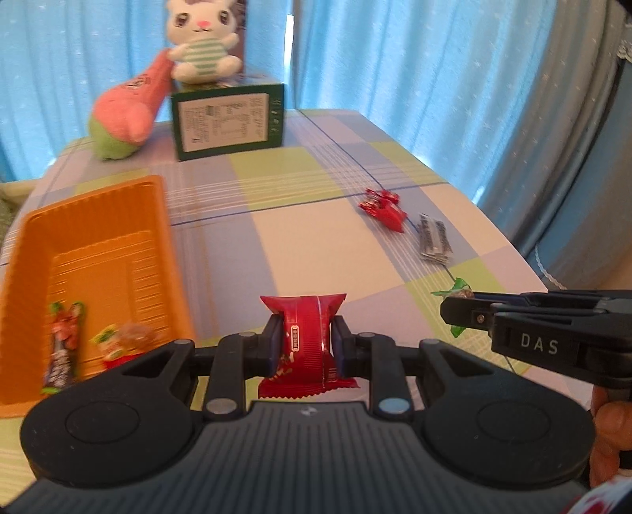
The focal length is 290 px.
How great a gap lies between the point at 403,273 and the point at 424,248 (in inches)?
2.03

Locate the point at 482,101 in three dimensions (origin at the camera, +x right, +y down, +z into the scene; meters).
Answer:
(0.576, -0.492, 0.767)

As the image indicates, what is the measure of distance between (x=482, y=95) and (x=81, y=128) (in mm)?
1340

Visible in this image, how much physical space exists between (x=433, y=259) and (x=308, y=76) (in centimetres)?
65.4

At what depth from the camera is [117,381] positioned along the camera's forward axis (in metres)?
0.061

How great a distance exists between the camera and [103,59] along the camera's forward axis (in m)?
0.554

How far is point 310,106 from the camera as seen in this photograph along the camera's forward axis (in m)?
0.809

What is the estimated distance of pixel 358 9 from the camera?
1.967 feet

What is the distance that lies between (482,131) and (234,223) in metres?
0.906

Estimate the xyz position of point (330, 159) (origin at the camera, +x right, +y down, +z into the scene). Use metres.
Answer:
(0.040, -0.168, 0.530)

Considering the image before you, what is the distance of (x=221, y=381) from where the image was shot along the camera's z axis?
0.070 metres

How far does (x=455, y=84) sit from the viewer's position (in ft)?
2.500

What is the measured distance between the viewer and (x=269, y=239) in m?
0.369

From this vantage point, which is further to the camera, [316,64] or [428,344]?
[316,64]

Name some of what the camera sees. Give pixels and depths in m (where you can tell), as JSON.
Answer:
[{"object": "orange tray", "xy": [99, 222], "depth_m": 0.312}, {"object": "red snack packet", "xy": [306, 348], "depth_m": 0.132}, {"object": "pink plush", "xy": [126, 115], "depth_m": 0.423}, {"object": "green box", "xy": [229, 121], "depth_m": 0.470}, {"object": "candy", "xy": [458, 287]}, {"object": "white plush rabbit", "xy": [204, 44], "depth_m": 0.382}]

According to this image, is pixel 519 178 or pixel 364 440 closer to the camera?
pixel 364 440

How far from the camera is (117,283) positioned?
0.289m

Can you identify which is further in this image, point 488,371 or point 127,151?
point 127,151
